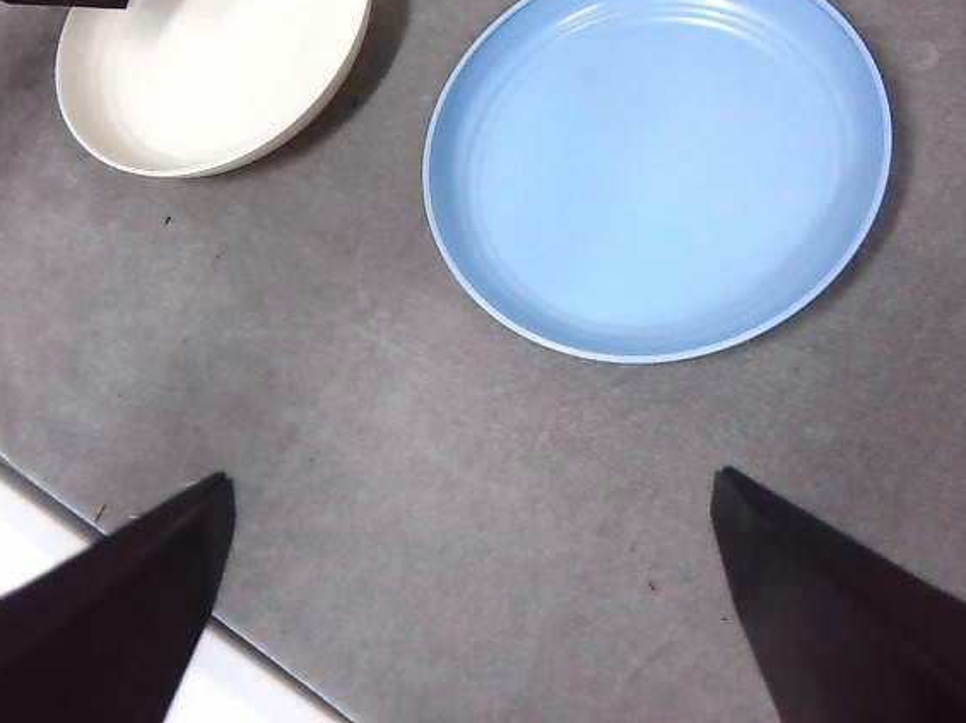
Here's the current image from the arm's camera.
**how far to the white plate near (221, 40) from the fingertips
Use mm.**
The white plate near (221, 40) is 404 millimeters away.

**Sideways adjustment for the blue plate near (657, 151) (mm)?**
About 85 millimeters right.

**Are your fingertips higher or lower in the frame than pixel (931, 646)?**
In the frame, the fingertips appear higher than pixel (931, 646).

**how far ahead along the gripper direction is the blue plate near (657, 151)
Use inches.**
The blue plate near (657, 151): 10.1 inches.

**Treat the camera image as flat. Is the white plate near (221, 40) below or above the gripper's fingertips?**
In the camera image, the white plate near (221, 40) is above the gripper's fingertips.

